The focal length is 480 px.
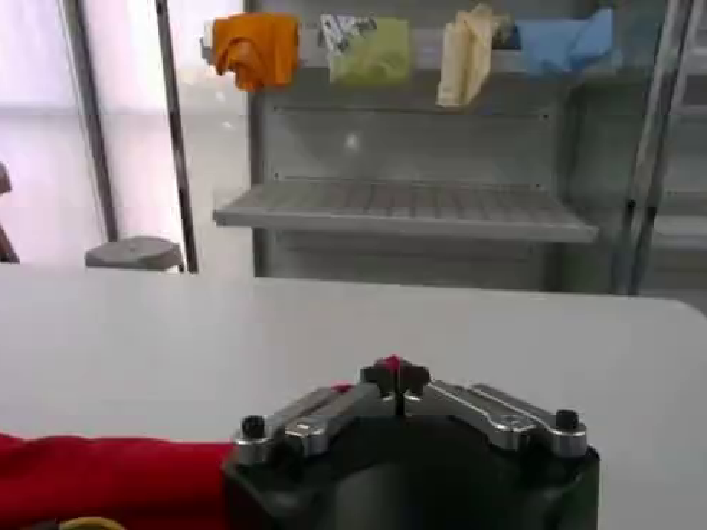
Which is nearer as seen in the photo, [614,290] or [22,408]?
[22,408]

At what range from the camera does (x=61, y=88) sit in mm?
1777

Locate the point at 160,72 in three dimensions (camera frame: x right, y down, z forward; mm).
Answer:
(-654, -653, 1670)

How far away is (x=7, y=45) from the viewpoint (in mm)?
1759

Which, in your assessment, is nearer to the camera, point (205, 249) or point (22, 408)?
point (22, 408)

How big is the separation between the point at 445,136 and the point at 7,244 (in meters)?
1.394

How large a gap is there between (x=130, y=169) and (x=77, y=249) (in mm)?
456

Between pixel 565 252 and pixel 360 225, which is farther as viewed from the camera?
pixel 565 252

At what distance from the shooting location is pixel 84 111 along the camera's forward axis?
1762 mm

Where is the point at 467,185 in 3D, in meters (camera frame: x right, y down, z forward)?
(0.340, -0.237, 1.406)

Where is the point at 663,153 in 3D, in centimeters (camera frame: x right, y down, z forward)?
(59.6, -21.5, 88.0)

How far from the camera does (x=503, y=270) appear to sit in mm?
1441

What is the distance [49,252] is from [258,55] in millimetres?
1514

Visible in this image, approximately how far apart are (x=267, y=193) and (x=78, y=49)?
0.962 meters

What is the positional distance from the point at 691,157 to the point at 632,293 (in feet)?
1.743

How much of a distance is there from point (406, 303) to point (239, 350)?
0.192 metres

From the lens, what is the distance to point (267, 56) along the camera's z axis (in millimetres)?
1030

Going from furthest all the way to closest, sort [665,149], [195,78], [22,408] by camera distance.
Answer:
[195,78] > [665,149] > [22,408]

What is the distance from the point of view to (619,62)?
934 millimetres

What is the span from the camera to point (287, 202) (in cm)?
124.1

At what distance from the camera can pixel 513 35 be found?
0.979 meters

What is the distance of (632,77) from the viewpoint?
914 mm

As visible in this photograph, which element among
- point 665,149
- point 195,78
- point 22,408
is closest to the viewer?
point 22,408
